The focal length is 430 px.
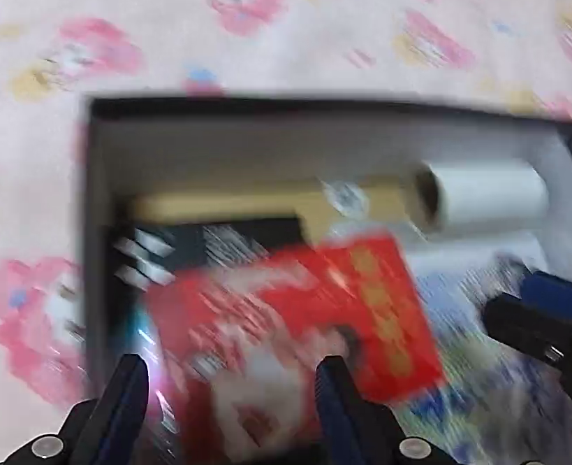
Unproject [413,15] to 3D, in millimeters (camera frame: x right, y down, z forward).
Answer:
(138, -224, 392)

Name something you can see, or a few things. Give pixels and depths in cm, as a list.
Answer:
- black box [302,108]: 19.2 cm
- white roll [490,196]: 25.2 cm
- black packet [225,238]: 21.0 cm
- red packet [302,332]: 20.1 cm
- printed cartoon pack [469,360]: 22.2 cm

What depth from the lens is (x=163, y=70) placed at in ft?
0.94

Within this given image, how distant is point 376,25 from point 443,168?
19.6 cm

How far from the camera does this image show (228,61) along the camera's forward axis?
1.008 ft

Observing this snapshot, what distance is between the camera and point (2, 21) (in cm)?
27.6

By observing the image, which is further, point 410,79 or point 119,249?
point 410,79

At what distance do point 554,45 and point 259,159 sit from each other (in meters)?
0.42

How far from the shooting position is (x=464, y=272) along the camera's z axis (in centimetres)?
24.3

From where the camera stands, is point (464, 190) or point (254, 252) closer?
point (254, 252)

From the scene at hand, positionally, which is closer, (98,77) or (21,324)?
(21,324)

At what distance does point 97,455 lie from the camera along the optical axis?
0.07m

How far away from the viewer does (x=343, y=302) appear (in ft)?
0.69

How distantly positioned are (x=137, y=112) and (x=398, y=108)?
0.12 meters

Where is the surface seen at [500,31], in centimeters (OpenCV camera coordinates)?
(24.8, -22.6, 40.3)

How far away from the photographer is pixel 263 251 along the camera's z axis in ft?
0.70

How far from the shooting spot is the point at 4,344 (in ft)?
0.61

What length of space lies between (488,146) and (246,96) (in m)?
0.17
